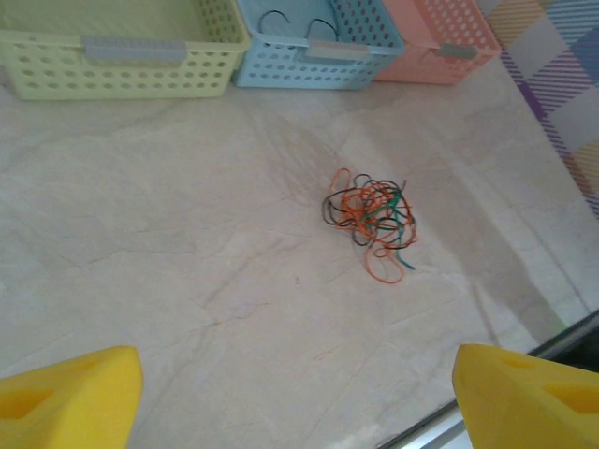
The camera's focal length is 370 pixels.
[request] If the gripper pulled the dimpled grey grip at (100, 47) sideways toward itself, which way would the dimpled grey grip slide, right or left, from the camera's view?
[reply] right
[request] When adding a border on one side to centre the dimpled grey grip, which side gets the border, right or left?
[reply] left
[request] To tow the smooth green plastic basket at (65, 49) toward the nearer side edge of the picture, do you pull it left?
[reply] yes
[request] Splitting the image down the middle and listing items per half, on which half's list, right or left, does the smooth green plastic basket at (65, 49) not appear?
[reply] right
